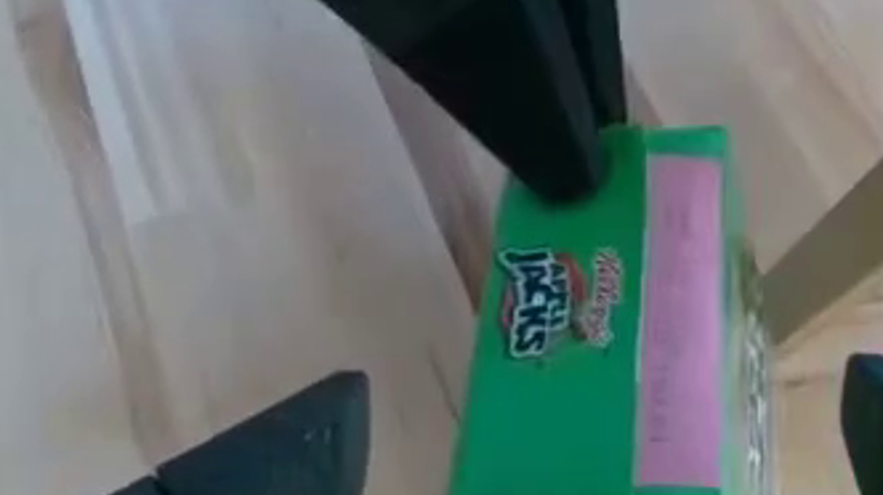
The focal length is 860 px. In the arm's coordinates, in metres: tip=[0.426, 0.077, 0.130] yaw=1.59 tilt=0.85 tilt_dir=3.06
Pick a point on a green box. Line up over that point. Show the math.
Green box: at (621, 363)
Where the gripper would land: (589, 422)
Error right in the image: about 0.005 m
Error up in the image: about 0.009 m
Image right, in the arm's axes = (cos(yaw), sin(yaw)) = (cos(1.59), sin(1.59)) = (-0.019, 1.000)
Image up, in the arm's axes = (-sin(yaw), cos(yaw)) = (-1.000, -0.019)
Move = error right * image right + error up * image up = 0.005 * (-0.019, 1.000) + 0.009 * (-1.000, -0.019) = (-0.009, 0.005) m
Target = tip + move = (0.426, 0.077) + (-0.009, 0.005) = (0.417, 0.082) m
Distance to move = sqrt((-0.009)^2 + 0.005^2) = 0.010 m
Lined up before moving (within 0.02 m)? 0.010 < 0.02, so yes
